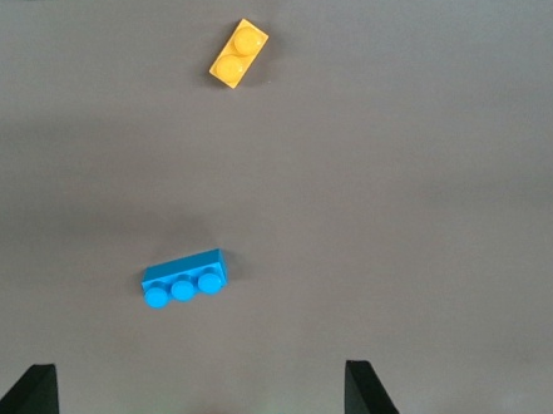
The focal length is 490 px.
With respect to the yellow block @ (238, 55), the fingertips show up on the left side of the frame.
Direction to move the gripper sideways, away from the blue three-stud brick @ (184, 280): right.
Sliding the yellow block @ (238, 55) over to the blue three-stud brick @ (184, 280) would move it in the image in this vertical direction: down.
